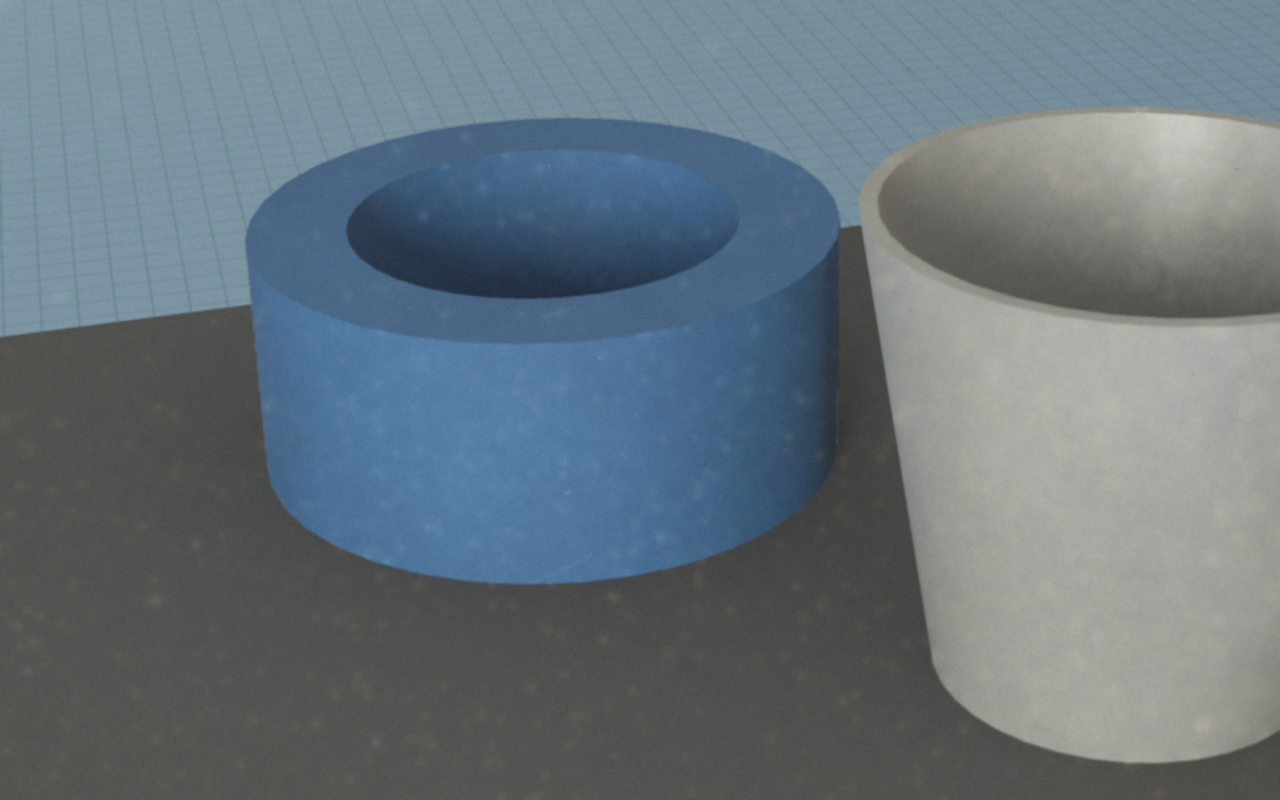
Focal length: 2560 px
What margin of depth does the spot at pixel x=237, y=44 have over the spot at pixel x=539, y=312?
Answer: 237 centimeters
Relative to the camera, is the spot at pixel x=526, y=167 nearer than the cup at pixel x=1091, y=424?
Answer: no
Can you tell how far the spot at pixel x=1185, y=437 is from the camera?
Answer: 37 centimeters
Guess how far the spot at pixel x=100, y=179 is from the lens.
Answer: 246 centimeters
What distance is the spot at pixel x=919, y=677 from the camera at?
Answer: 43 centimeters
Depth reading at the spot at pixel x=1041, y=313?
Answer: 37 centimeters
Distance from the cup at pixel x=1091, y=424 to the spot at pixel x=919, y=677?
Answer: 8 centimeters
